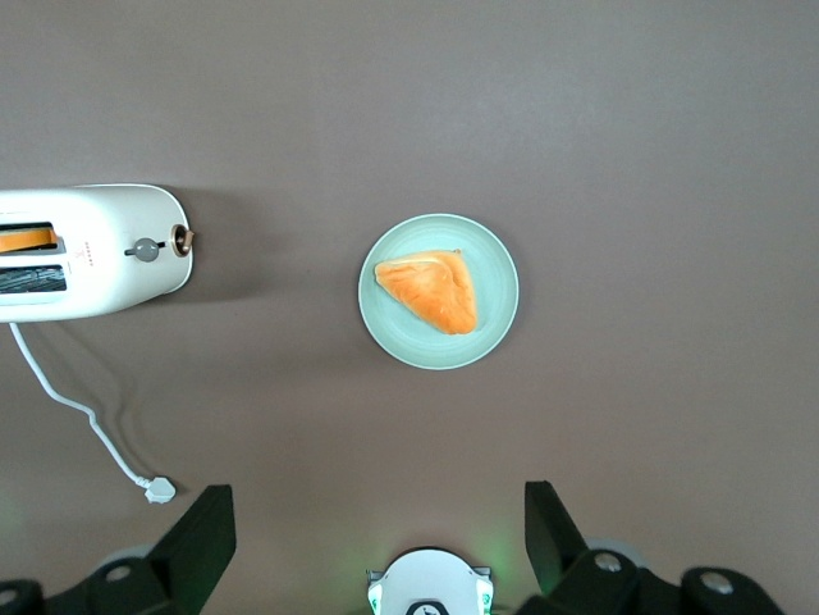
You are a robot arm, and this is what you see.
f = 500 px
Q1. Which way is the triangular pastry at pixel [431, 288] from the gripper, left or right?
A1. right

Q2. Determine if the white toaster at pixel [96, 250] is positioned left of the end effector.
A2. yes

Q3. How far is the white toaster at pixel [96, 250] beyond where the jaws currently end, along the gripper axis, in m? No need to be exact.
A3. approx. 0.33 m

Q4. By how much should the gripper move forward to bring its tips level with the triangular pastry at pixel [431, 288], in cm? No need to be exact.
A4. approx. 44 cm

